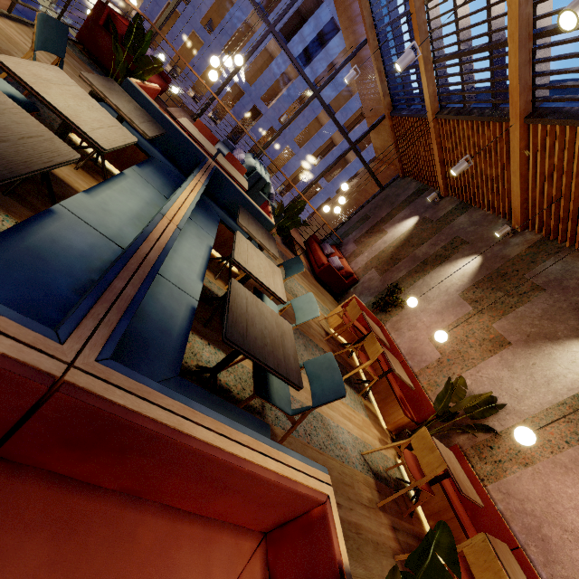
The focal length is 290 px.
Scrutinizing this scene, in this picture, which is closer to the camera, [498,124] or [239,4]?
[498,124]

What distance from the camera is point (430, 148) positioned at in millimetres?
7973

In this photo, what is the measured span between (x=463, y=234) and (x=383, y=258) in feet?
6.92

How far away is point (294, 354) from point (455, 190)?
7830mm

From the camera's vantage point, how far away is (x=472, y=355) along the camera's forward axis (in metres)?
5.03

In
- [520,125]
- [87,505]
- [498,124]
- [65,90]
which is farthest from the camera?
[498,124]

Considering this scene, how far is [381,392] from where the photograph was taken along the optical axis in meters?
5.21

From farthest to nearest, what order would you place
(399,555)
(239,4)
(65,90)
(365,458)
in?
(239,4) → (365,458) → (399,555) → (65,90)

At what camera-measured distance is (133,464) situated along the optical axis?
3.03 ft

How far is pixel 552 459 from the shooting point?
3.63 metres

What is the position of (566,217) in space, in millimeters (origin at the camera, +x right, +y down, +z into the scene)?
(4688, -1216, 4895)

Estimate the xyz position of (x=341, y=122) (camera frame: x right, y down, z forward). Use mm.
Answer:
(4414, -14162, 24562)

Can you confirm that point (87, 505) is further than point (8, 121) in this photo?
No

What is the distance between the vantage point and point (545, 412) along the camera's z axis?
3.94 metres

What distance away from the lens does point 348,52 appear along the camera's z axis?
35.2ft

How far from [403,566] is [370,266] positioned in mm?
6774

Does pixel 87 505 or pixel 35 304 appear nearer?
pixel 87 505

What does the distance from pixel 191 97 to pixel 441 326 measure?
2606 centimetres

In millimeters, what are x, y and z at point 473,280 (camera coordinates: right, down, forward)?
(3751, -175, 5898)

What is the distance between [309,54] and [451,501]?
1356 inches

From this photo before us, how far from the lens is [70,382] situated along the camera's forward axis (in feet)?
2.53

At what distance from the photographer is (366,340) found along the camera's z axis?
15.4 feet

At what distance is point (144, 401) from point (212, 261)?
10.0 ft
